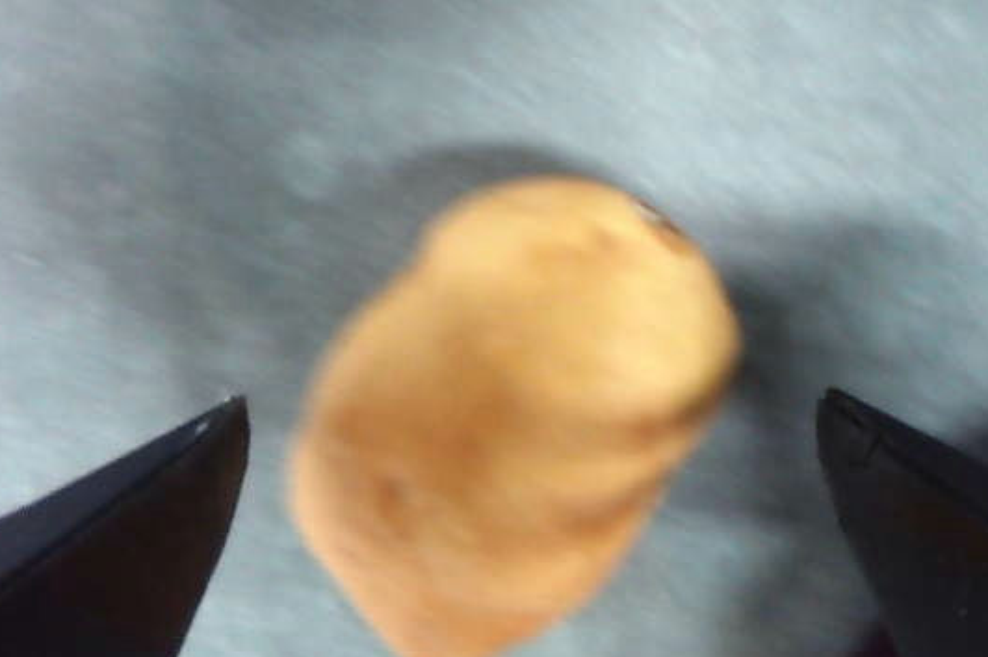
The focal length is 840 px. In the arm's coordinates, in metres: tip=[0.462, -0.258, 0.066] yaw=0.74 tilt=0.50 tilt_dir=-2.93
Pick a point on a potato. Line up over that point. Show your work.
Potato: at (511, 416)
Where the gripper would land: (535, 422)
Offset right in the picture ~ -0.003 m
Offset up in the picture ~ 0.001 m
Picture right, in the arm's axes = (cos(yaw), sin(yaw)) = (cos(0.74), sin(0.74)) = (0.738, 0.674)
Picture up, in the arm's axes = (-sin(yaw), cos(yaw)) = (-0.674, 0.738)
Move = offset right * picture right + offset up * picture up = -0.003 * (0.738, 0.674) + 0.001 * (-0.674, 0.738) = (-0.003, -0.001) m
Target = tip + move = (0.462, -0.258) + (-0.003, -0.001) = (0.459, -0.259) m
Length of the move = sqrt((-0.003)**2 + (-0.001)**2) = 0.003 m
Lined up already (within 0.02 m)? 0.003 < 0.02, so yes
